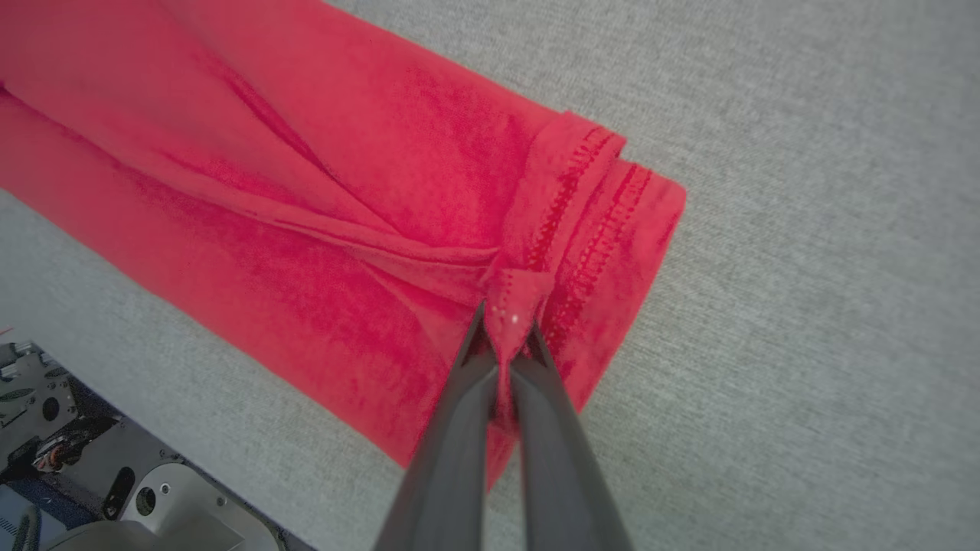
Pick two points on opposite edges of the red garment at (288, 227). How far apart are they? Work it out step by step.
Actual span ≈ 12.5 cm
Opposite edges: (236, 346), (377, 28)
Span in pixels = √((377 − 236)² + (346 − 28)²) = 348 px
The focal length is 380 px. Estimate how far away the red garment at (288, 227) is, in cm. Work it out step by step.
Distance from the camera = focal length × actual span / span in pixels = 380 × 12.5 / 348 = 13.6 cm
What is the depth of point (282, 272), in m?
0.135
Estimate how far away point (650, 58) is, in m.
0.123
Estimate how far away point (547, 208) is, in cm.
10.0
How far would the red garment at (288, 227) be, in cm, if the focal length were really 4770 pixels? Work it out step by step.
Distance from the camera = focal length × actual span / span in pixels = 4770 × 12.5 / 348 = 171.3 cm
